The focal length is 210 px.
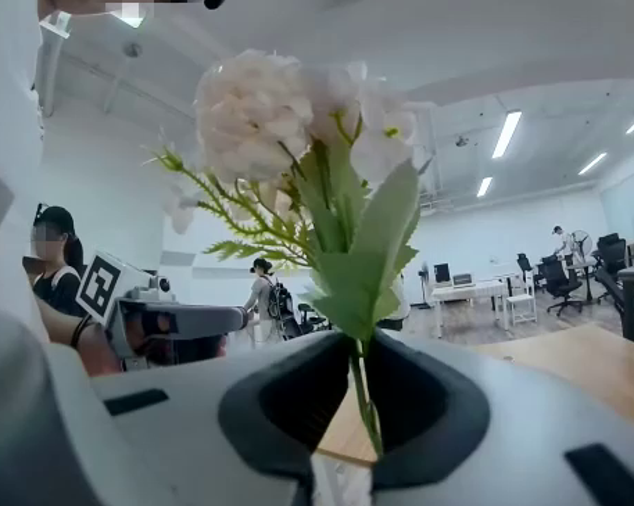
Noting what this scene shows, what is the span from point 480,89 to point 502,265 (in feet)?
17.175

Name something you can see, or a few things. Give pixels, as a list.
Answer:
- blooms (290, 129)

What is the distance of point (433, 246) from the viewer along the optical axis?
511.1 cm

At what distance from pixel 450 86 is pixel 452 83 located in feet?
0.075

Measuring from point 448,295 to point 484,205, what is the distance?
3.465 metres

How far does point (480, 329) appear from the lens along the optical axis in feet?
8.640

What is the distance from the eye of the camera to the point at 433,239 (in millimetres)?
5124

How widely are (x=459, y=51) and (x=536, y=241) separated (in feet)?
18.329

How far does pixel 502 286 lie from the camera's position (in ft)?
7.442

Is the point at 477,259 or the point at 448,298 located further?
the point at 477,259

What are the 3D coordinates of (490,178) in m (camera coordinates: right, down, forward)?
(3.397, -1.456, 3.084)

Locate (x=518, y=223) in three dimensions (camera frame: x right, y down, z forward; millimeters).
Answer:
(5087, -641, 3799)

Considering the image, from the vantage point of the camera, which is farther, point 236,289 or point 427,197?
point 427,197

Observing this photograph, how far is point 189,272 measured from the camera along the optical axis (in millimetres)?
2412

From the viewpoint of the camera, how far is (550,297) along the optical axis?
2.627m

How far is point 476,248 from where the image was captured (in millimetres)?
4460

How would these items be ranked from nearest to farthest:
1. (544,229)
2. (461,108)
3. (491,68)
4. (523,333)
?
(491,68) < (523,333) < (461,108) < (544,229)

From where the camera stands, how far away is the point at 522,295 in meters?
2.347
